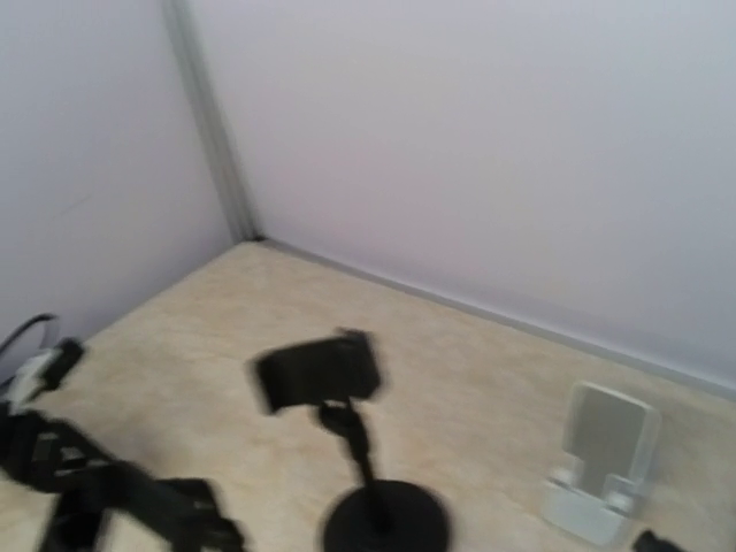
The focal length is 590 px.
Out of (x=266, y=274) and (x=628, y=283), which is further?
(x=266, y=274)

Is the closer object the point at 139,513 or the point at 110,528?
the point at 139,513

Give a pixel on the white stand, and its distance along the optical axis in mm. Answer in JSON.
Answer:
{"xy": [598, 460], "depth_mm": 432}

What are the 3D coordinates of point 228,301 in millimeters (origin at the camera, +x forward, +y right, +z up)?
(841, -195, -37)

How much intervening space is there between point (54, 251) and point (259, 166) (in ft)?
1.120

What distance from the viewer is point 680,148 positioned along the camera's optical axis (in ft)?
1.570

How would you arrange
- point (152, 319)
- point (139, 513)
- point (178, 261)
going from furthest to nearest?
point (178, 261) > point (152, 319) > point (139, 513)

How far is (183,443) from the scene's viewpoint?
610 millimetres

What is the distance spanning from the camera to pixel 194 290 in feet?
2.909

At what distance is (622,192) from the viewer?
0.539m

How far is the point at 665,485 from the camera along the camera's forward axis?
1.516 ft

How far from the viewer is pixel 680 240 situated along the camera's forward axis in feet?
1.705

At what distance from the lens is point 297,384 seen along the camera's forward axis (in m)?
0.337

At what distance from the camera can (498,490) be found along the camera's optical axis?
49.6 cm

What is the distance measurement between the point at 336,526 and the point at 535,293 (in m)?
0.356

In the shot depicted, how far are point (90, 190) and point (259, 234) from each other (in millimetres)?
313

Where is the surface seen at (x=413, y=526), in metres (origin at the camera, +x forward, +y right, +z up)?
(0.462, 0.042, -0.206)

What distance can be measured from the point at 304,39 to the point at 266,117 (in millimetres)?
163
